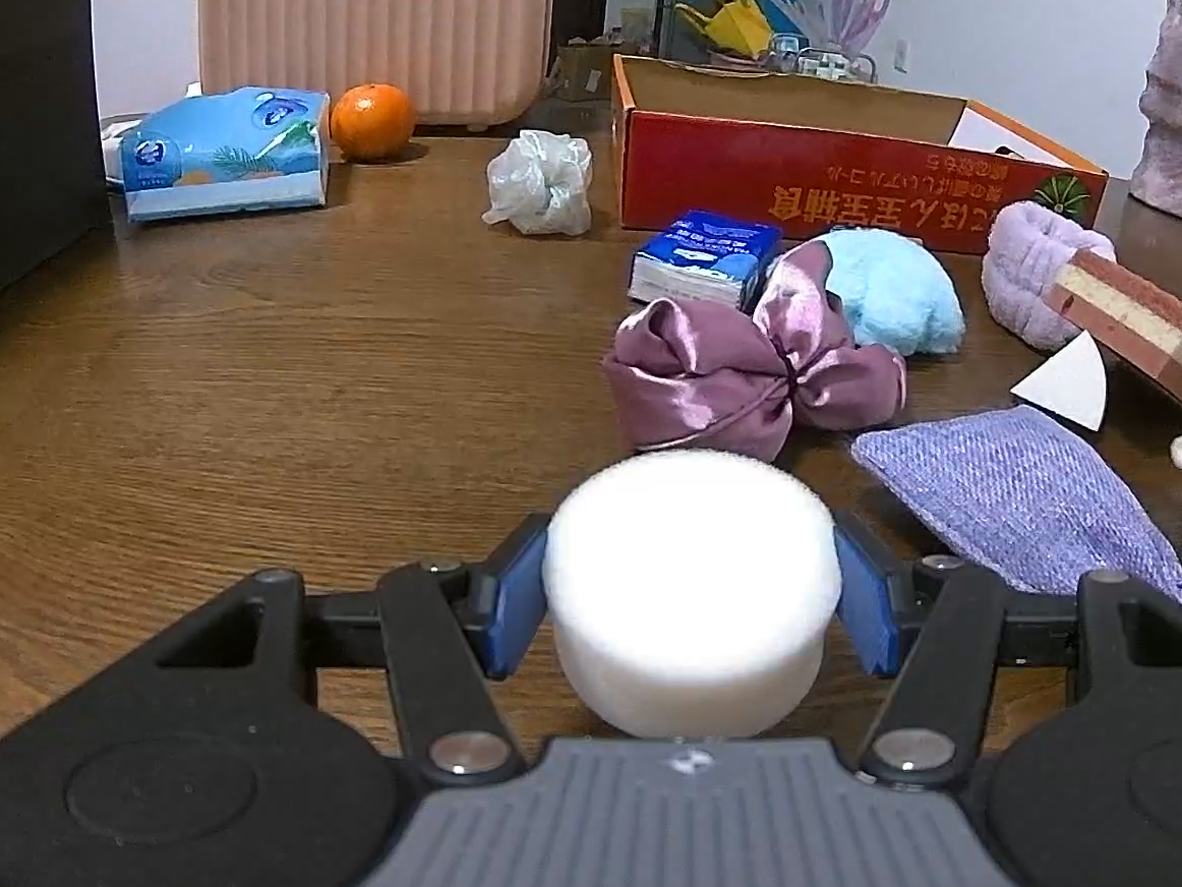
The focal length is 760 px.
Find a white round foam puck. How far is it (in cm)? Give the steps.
Position in the image: (688, 584)
Endpoints: (545, 595), (840, 595)
Size in the image = 840 − 545 = 295 px
True size ≈ 4.9 cm
Distance = focal length × true size / size in the image = 760 × 4.9 / 295 = 12.6 cm
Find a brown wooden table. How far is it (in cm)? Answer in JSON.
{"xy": [189, 375], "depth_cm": 25.9}
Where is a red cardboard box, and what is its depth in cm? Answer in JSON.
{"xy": [830, 182], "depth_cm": 43.7}
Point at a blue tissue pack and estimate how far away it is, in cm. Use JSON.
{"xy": [225, 155], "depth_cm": 37.7}
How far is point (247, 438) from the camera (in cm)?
23.4
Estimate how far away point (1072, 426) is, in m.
0.304
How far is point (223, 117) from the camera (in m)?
0.393
